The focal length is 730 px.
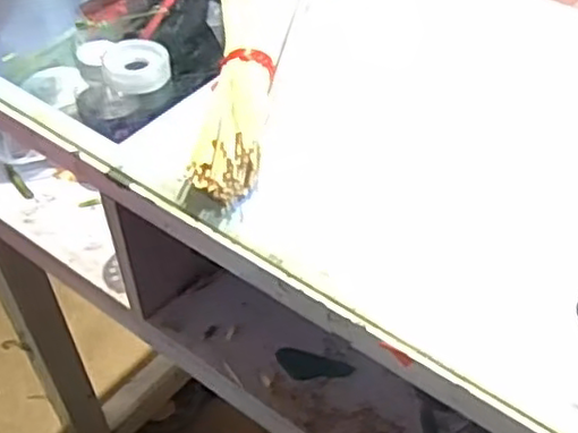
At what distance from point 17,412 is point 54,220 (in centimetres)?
69.3

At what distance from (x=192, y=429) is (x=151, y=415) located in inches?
3.76

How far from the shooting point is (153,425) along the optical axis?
46.94 inches

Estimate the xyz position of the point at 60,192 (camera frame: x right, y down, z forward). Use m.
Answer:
(-0.226, -0.023, 0.733)

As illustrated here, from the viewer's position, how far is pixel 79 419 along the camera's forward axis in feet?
3.376

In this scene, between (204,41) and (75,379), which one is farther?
(75,379)

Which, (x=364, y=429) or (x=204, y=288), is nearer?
(x=364, y=429)

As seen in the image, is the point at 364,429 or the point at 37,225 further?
the point at 37,225

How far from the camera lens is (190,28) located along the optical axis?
63.7 cm

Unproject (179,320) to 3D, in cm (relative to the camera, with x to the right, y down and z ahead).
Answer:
(-9.2, 8.8, 61.4)

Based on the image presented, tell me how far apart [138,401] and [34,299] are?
0.357 m

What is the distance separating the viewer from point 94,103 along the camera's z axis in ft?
2.342

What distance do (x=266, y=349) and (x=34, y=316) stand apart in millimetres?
424

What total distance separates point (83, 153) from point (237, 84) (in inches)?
4.67

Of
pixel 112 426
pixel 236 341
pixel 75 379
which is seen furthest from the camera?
pixel 112 426

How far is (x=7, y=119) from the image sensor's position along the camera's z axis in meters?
0.560

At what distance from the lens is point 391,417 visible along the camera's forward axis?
1.797 feet

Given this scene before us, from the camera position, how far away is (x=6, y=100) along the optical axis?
55.4cm

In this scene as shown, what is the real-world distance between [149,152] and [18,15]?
0.940 ft

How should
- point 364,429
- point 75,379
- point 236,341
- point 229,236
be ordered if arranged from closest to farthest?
point 229,236, point 364,429, point 236,341, point 75,379

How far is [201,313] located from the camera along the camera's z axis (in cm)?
62.2

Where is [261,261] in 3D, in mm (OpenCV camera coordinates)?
(-17, 28, 446)

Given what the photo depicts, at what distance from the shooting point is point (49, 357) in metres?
0.940
